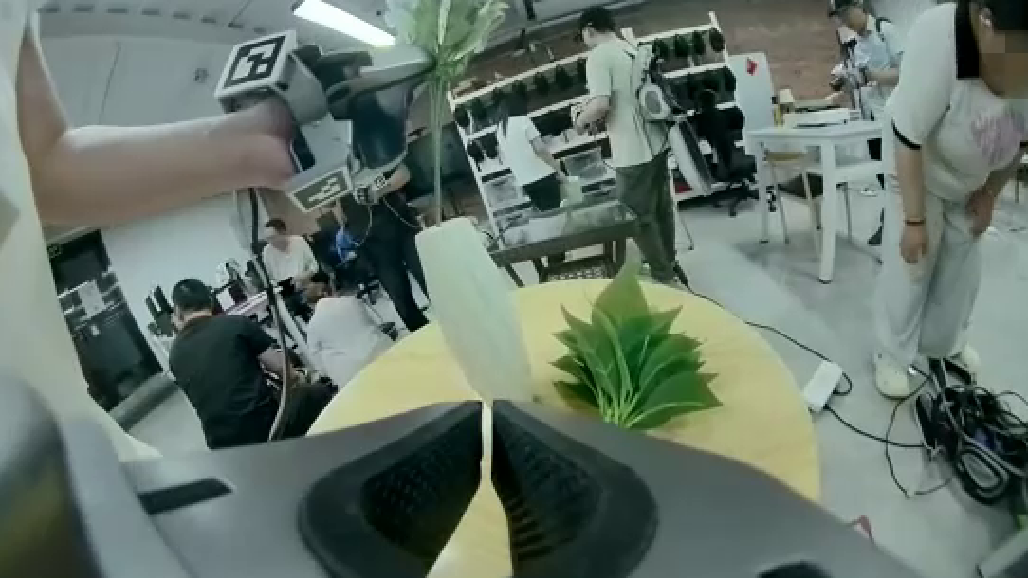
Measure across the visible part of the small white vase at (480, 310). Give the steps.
Physical size ≈ 6.7 cm
Edges: (438, 321), (514, 303)
Size in pixels = √((514 - 438)² + (321 - 303)²) = 78 px
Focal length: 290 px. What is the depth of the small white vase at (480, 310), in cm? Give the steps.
Distance from the camera = focal length × physical size / size in pixels = 290 × 6.7 / 78 = 24.9 cm
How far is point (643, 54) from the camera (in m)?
1.181
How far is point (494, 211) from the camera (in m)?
3.232
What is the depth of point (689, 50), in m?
2.129
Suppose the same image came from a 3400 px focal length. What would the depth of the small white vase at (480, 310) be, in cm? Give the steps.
Distance from the camera = focal length × physical size / size in pixels = 3400 × 6.7 / 78 = 292.1 cm
